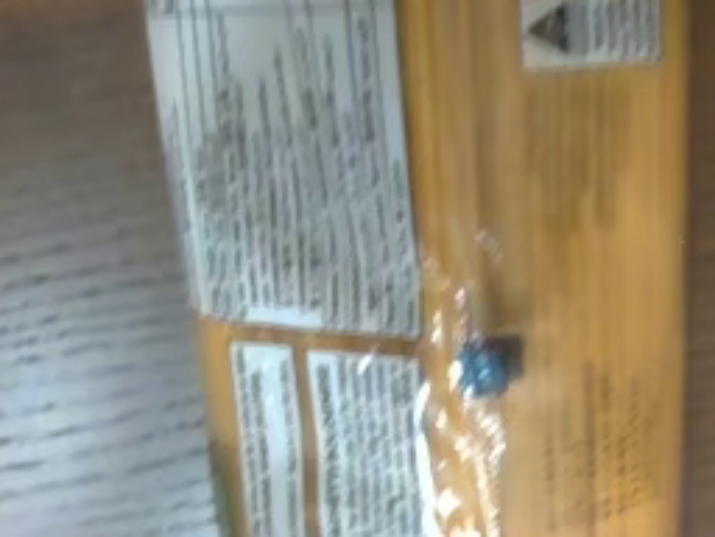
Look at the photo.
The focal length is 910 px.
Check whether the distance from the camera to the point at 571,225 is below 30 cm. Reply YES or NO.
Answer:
YES.
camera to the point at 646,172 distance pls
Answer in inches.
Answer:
5 in.
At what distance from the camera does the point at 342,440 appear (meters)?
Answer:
0.14 m.
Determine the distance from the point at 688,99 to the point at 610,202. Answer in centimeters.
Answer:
4 cm.
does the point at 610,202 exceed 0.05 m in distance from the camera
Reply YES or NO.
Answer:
YES.
